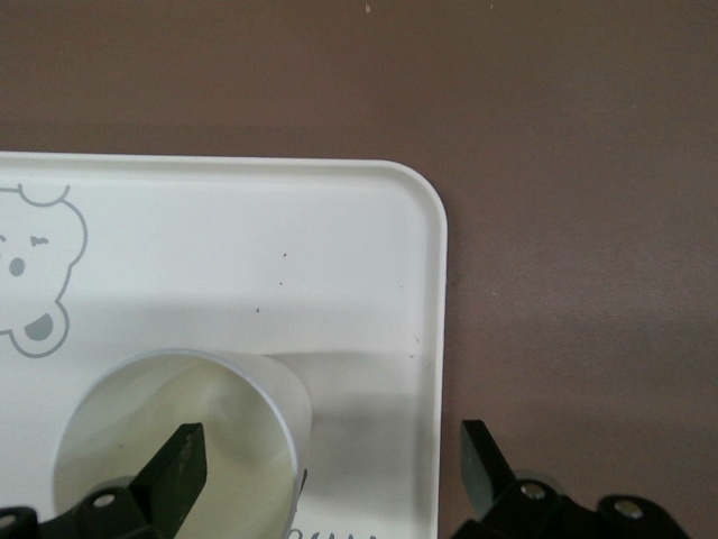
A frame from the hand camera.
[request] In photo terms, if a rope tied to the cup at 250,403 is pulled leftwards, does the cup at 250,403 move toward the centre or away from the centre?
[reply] Away from the centre.
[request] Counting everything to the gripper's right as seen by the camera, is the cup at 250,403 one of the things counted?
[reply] No.
